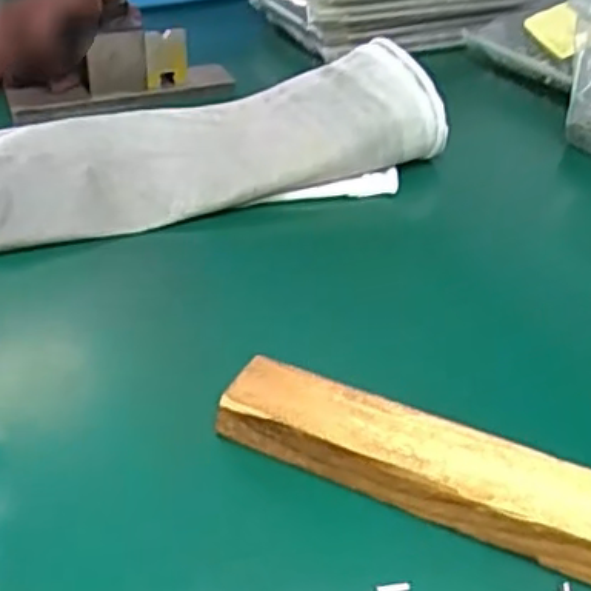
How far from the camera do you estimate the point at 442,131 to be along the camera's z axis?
2.185 ft

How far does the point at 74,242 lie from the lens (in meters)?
0.573

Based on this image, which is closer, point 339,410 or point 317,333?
point 339,410

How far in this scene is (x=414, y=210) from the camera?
2.196 ft

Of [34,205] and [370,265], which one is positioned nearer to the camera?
[34,205]

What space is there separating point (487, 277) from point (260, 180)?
197mm

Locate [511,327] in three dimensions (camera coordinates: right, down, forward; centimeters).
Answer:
(16.5, 2.4, 69.0)

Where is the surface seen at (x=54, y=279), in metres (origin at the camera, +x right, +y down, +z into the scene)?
(-0.156, -0.010, 0.564)

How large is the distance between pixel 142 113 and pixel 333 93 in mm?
153

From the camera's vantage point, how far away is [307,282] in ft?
2.110

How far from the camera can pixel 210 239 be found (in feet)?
1.993

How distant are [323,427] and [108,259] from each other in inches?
9.51

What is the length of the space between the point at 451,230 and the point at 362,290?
8.5 cm

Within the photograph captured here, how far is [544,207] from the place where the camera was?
0.695 m

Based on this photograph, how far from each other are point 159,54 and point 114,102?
2.39 inches

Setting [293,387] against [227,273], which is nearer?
[293,387]

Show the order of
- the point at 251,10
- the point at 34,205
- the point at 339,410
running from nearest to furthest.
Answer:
the point at 339,410, the point at 34,205, the point at 251,10

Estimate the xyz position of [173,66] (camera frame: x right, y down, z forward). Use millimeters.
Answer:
(-111, -208, 788)

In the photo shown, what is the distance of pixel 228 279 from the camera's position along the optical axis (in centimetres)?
61.7

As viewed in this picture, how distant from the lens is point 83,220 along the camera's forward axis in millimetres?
575

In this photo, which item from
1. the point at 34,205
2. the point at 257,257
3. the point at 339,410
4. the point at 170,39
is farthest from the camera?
the point at 170,39

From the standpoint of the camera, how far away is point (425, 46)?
897mm

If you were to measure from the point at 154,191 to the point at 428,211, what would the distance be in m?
0.213
